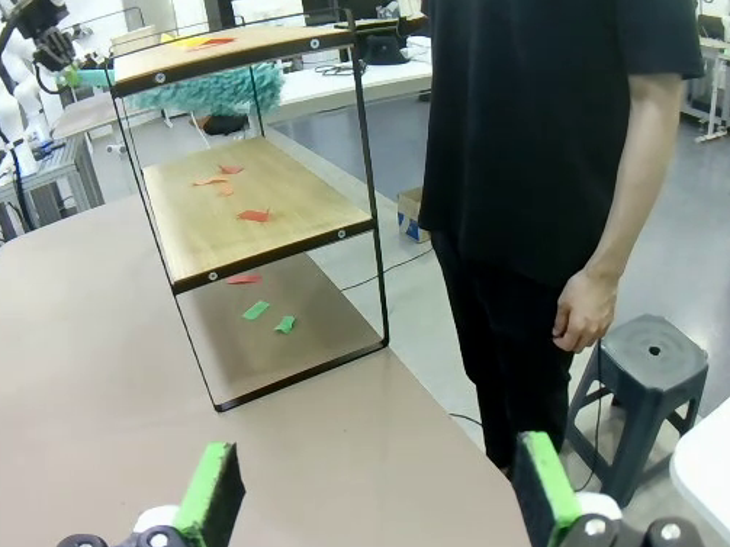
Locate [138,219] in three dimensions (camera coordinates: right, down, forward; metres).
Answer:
(-0.464, -0.113, 1.005)

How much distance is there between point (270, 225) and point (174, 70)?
0.187 metres

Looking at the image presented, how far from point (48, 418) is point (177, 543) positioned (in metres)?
0.568

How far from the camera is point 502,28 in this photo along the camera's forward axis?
0.551 m

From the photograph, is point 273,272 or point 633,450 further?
point 633,450

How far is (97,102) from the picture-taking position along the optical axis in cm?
262.0

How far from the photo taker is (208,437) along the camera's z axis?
49.5 centimetres

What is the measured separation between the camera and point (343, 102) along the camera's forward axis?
1950 millimetres

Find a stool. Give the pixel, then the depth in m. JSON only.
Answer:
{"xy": [649, 367], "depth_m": 1.047}

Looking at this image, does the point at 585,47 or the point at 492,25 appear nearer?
the point at 585,47

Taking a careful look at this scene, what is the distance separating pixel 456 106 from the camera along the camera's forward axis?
696 millimetres

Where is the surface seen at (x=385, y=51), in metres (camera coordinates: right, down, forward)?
(0.100, -1.053, 2.333)

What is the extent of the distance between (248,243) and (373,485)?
253mm

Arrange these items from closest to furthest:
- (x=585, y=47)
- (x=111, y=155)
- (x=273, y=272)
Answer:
(x=585, y=47), (x=273, y=272), (x=111, y=155)

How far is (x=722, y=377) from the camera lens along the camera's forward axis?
1531 millimetres

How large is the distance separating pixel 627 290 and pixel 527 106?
1.759 m

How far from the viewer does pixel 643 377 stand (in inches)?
40.35

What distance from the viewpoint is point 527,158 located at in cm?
60.4
